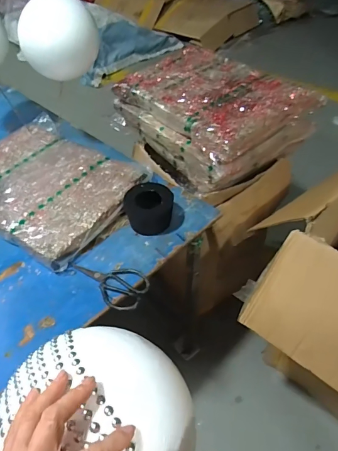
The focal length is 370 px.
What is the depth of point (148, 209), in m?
0.84
